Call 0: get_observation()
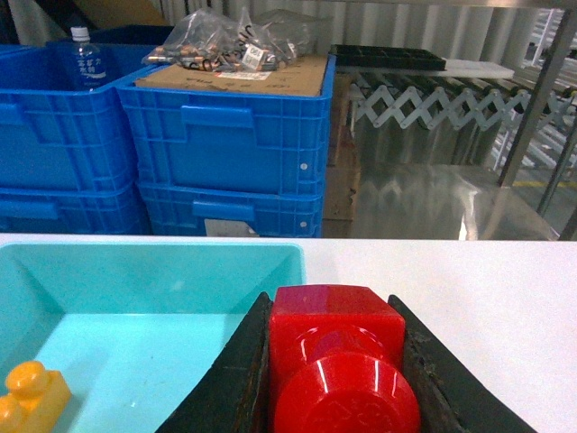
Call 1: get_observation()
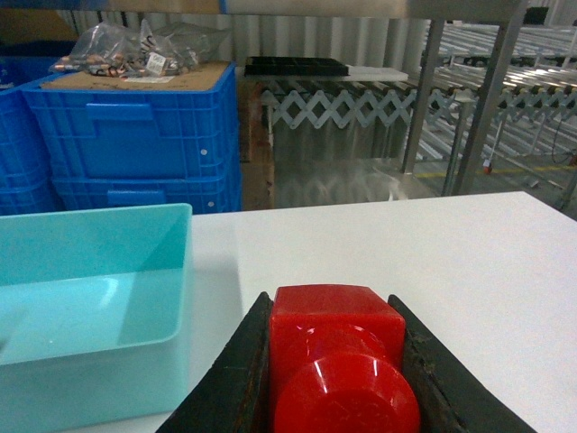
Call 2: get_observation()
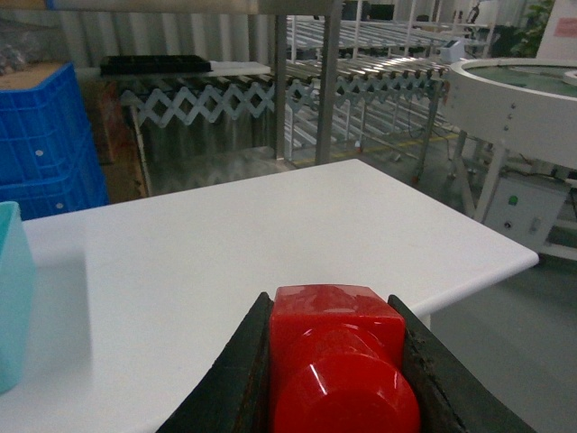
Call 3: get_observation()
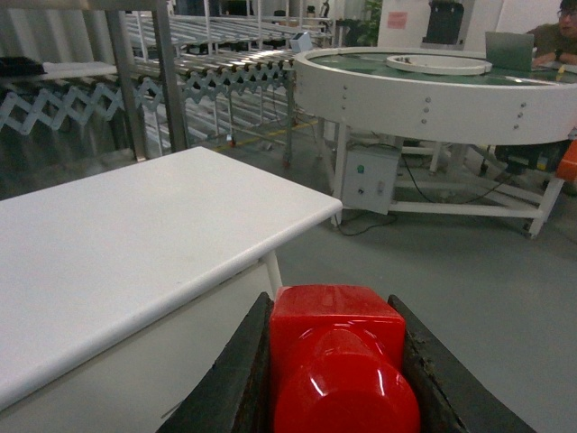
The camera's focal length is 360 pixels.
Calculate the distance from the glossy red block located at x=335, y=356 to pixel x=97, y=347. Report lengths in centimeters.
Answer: approximately 44.1 cm
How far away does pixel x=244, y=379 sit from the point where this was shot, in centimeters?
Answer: approximately 6.6 cm
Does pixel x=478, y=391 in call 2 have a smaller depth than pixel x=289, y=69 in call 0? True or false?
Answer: true
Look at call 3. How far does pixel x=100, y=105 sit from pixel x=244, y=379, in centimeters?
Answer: approximately 195.3 cm
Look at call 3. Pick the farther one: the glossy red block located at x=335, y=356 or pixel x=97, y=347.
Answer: pixel x=97, y=347
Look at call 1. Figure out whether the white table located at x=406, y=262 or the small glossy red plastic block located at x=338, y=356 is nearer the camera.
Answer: the small glossy red plastic block
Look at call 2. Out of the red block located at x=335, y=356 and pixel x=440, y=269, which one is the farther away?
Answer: pixel x=440, y=269
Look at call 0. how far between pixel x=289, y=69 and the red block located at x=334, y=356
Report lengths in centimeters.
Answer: approximately 73.0 cm
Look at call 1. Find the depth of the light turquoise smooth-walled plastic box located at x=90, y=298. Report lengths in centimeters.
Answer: approximately 45.8 cm
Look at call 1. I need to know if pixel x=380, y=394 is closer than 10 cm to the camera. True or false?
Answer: true
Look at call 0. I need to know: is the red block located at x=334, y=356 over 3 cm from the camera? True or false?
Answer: true
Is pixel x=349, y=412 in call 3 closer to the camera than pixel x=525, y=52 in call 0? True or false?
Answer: true
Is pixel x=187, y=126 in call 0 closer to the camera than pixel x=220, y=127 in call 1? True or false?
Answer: true
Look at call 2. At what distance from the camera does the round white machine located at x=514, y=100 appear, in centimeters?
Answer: approximately 144.6 cm
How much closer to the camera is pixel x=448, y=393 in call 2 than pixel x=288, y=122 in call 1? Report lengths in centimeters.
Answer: 149.9 cm
